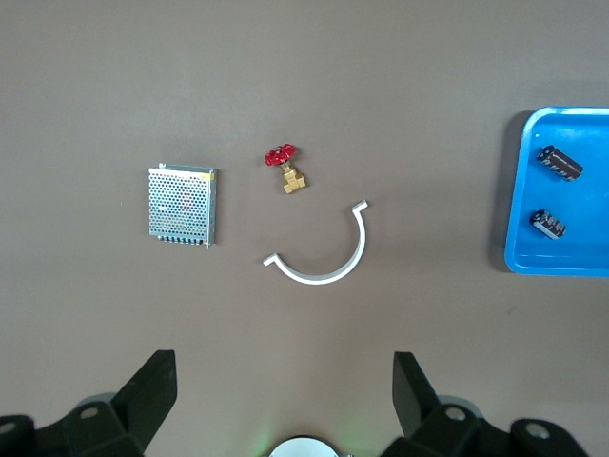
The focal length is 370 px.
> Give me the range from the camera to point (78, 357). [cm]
70.4 centimetres
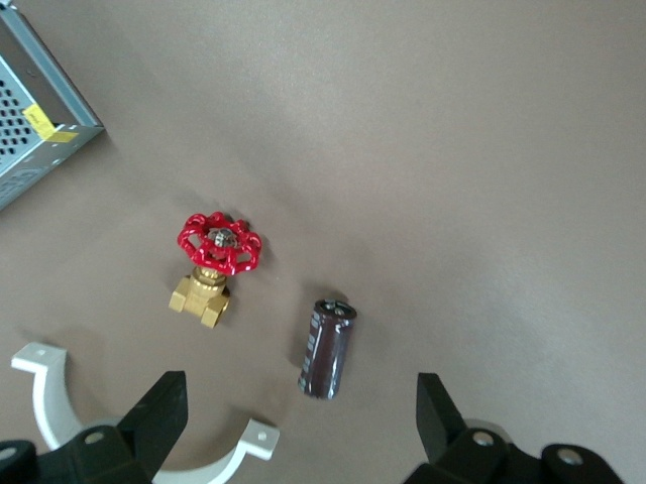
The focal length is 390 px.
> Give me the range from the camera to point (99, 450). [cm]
10.0 centimetres
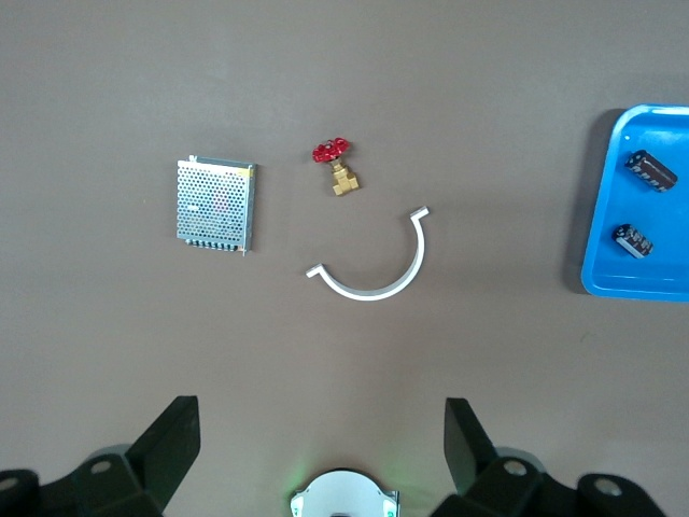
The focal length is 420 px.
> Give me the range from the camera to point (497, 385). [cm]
68.2 centimetres
